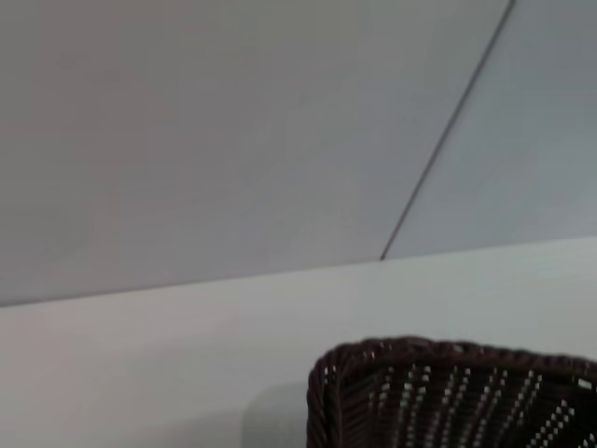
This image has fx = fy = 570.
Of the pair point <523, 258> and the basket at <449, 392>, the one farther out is point <523, 258>.
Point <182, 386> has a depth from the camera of 38 centimeters.
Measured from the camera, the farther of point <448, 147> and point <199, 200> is point <448, 147>.
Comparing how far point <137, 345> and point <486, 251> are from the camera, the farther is point <486, 251>.
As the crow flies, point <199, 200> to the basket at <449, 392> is 20 centimeters.
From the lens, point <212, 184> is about 37 centimeters away.
